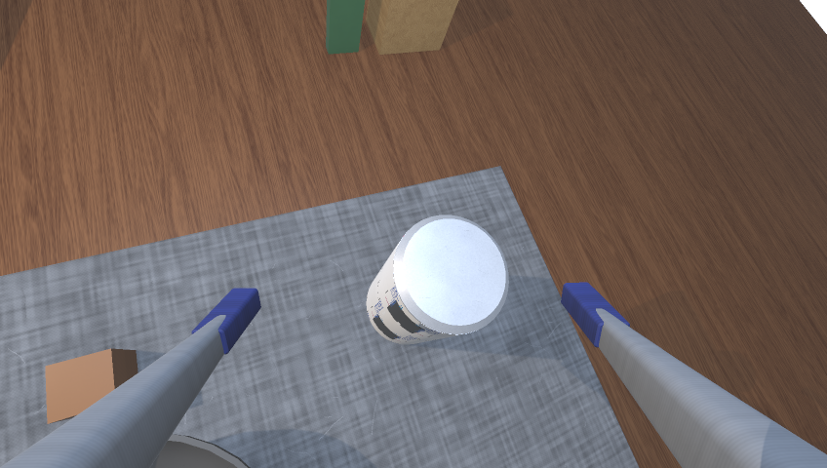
The can near (x=439, y=282) sits 0.059 metres from the gripper's fingertips.
Distance from the claw tips to the cube near (x=86, y=381) is estimated at 0.215 metres.
Measured from the fingertips, the spot at (x=218, y=387) is 0.201 metres away.
The spot at (x=385, y=313) lies roughly 0.102 metres from the fingertips.
The separation between the fingertips and the spot at (x=260, y=446) measures 0.198 metres.
